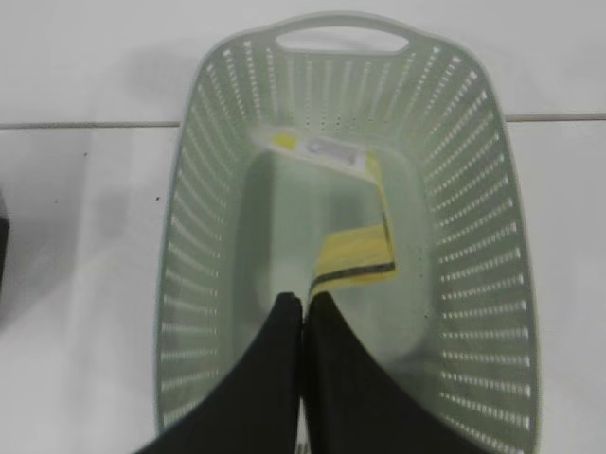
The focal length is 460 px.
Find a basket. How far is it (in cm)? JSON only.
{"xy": [449, 328], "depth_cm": 26.1}
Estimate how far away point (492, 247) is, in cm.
22.6
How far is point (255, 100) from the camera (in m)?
0.277
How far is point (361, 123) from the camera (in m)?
0.298
